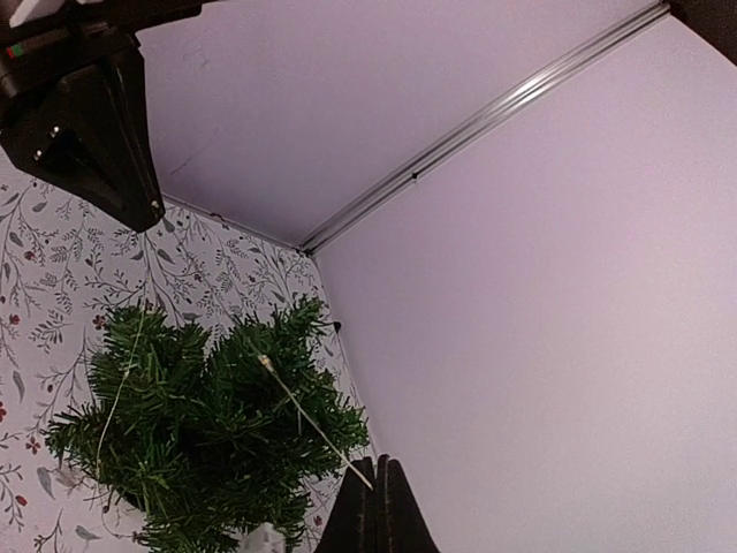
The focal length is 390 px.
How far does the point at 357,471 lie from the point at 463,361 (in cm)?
57.6

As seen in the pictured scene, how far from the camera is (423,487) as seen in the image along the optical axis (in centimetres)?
60.6

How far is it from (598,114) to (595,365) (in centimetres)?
43.0

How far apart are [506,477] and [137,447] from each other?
0.548m

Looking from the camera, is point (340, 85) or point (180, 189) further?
point (180, 189)

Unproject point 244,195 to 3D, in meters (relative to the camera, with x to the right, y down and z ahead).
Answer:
(-0.232, -0.146, 0.694)

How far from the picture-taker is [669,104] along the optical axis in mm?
498

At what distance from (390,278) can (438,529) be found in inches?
18.55

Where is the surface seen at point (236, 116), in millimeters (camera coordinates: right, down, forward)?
(-205, -241, 548)

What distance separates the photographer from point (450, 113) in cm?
67.6

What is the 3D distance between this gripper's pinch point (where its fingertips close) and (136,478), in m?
0.146

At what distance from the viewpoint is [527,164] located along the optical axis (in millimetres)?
641

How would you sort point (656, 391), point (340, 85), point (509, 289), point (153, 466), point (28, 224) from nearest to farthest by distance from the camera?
point (153, 466)
point (28, 224)
point (656, 391)
point (340, 85)
point (509, 289)

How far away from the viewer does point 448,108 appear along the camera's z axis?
66.5cm

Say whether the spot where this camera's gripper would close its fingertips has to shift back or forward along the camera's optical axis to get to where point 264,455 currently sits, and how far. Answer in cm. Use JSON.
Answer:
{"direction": "forward", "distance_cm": 10.3}

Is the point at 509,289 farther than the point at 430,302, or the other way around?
the point at 430,302

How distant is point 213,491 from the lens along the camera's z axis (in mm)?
176

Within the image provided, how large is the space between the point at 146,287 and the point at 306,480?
1.120 ft

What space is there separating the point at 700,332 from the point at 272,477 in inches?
22.62

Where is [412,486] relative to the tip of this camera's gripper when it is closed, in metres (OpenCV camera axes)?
(0.074, 0.320, 0.523)

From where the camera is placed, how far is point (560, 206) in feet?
1.943

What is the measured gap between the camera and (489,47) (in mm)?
564

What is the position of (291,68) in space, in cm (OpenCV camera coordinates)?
(-11.3, -29.7, 50.8)

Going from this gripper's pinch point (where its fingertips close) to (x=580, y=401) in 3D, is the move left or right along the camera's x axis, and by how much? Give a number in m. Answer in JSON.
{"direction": "right", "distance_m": 0.311}

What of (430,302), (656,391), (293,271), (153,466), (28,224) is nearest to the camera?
(153,466)

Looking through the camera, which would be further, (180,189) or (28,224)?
(180,189)

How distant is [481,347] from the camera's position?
617 mm
